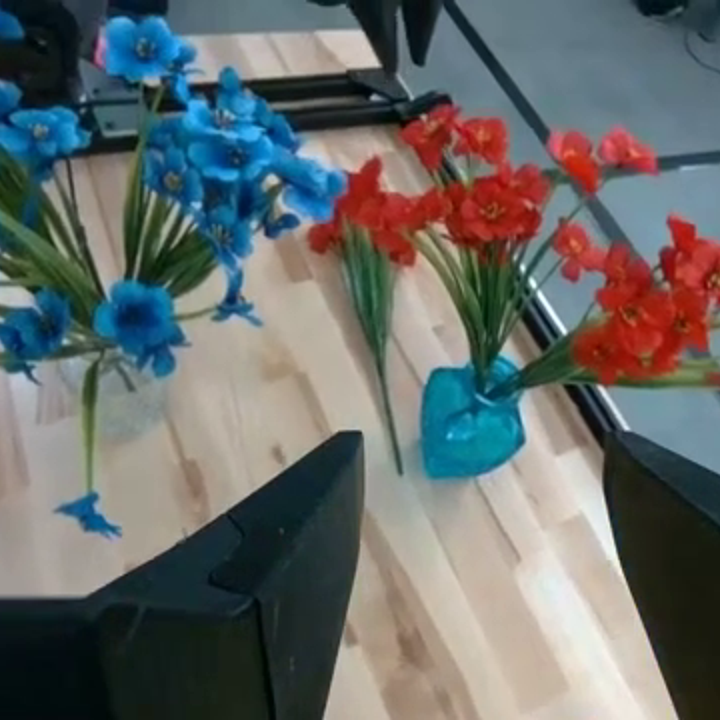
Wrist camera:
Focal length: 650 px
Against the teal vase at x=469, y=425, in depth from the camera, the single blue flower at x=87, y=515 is closer.
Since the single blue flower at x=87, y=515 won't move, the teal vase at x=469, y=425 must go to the left in the image to meet it.
